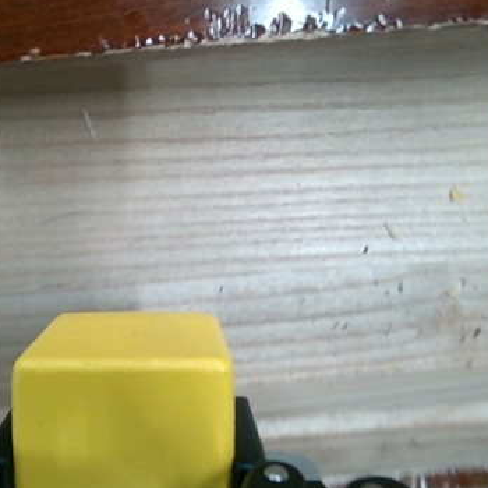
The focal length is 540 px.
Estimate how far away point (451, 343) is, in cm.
26.4
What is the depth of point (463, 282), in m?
0.262
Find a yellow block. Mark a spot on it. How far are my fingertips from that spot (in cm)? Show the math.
Where the fingertips would meet: at (136, 425), depth ≈ 16.4 cm
Yellow block: at (123, 395), depth ≈ 12.1 cm
Ahead = object depth − fingertip depth = 12.1 − 16.4 = -4.3 cm
Right of the fingertips ≈ 0.0 cm
Down from the fingertips ≈ -2.2 cm
Straight-line distance = √(ahead² + right² + down²) = √((-4.3)² + 0.0² + (-2.2)²) = 4.8 cm
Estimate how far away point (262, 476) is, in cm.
11.2
